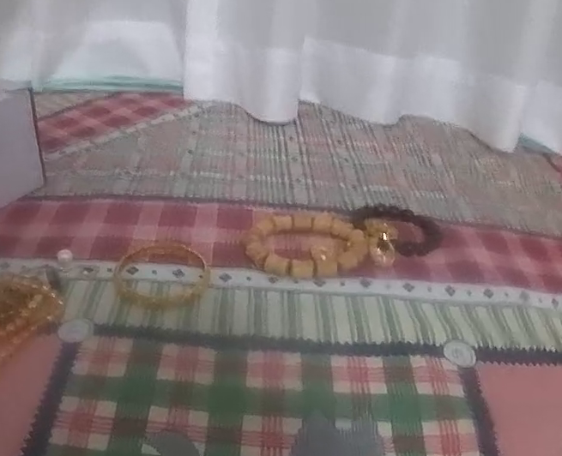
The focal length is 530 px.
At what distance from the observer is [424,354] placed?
0.322 m

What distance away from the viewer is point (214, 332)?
0.322 m

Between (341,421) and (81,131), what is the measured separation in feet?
1.485

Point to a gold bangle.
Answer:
(163, 276)

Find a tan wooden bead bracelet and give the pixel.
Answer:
(299, 246)

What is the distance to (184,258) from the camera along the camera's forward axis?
1.255ft

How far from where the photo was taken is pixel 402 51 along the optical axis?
612 mm

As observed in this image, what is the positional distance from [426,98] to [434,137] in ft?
0.225

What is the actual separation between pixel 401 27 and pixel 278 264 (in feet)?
1.249

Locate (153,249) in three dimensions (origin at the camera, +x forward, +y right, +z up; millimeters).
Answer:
(388, -95, -15)

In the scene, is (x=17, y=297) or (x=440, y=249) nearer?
(x=17, y=297)

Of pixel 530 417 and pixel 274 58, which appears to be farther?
pixel 274 58

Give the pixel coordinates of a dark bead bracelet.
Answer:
[410,231]

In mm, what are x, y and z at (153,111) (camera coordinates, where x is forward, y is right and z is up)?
(632, -152, 148)

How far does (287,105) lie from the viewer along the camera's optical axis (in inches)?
23.92

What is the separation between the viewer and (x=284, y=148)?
565 millimetres

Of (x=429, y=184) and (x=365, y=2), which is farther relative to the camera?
(x=365, y=2)

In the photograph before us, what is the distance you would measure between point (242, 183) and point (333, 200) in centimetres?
8.5

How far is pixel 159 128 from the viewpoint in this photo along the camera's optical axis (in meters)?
0.588

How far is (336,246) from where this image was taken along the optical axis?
1.360ft
